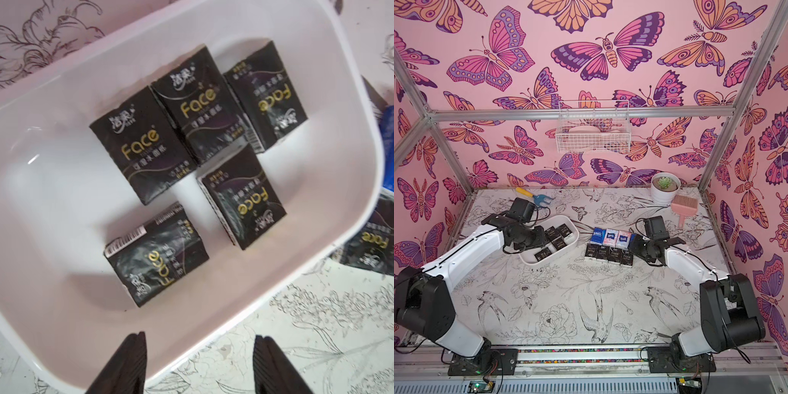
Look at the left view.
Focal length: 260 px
Question: Checking: how far is the storage box @ x=13, y=201 from my camera right now?
Answer: 18.0 cm.

Question: Gripper needs to face the storage box @ x=13, y=201. What's the shift across and up/down?
Answer: 13.1 cm to the left, 0.9 cm up.

